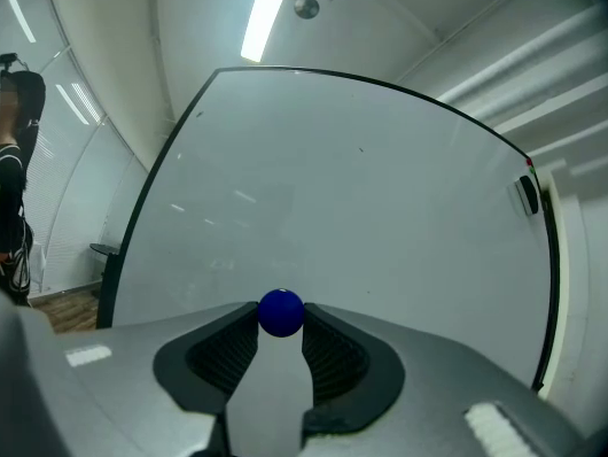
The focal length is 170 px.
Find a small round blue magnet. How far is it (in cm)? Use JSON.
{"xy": [281, 312], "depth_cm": 10.9}
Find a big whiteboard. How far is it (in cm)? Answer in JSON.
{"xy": [371, 202], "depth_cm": 27.0}
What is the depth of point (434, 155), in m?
0.288
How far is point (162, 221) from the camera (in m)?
0.287
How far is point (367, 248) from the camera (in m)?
0.250
